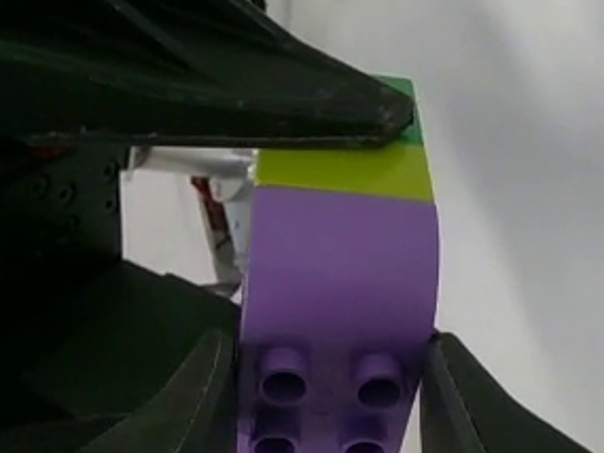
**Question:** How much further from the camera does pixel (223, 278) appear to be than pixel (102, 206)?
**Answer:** 16.3 inches

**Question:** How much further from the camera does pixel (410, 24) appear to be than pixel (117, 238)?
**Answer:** 9.3 inches

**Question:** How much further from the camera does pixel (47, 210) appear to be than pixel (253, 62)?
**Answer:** 1.7 inches

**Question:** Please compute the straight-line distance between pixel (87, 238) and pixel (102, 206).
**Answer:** 0.4 inches

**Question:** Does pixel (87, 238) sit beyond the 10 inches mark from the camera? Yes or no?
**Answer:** No

